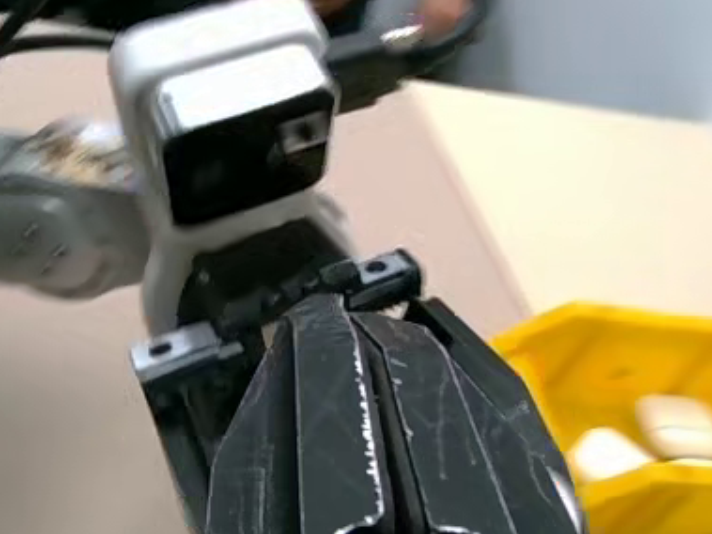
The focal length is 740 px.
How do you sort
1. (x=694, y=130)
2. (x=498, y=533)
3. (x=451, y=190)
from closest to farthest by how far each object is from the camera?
(x=498, y=533), (x=451, y=190), (x=694, y=130)

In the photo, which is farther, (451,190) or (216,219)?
(451,190)

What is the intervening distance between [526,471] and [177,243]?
13.1 centimetres

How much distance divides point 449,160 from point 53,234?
468 millimetres

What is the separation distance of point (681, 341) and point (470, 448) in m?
0.416

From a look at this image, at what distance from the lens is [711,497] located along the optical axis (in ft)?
1.203

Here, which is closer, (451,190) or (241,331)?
(241,331)

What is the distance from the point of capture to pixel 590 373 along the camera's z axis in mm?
443

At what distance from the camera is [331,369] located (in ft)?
0.234

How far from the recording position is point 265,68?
0.516 ft

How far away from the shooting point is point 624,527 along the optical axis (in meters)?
0.372

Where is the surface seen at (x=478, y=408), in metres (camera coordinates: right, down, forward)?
(0.011, 0.013, 0.071)

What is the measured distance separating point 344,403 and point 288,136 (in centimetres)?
10.7

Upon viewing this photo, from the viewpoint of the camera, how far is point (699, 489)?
0.357m

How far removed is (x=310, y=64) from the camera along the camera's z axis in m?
0.159

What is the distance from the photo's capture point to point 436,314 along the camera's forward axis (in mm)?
141

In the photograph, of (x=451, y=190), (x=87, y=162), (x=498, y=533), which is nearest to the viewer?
(x=498, y=533)

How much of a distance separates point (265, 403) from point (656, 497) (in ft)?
1.107

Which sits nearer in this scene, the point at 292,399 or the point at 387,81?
the point at 292,399

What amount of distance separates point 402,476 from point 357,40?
137 millimetres

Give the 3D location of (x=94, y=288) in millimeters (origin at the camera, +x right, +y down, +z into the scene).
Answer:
(-94, 8, 260)

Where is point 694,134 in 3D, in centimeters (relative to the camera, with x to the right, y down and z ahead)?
(36.7, -14.4, 83.8)

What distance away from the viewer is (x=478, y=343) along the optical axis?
122mm
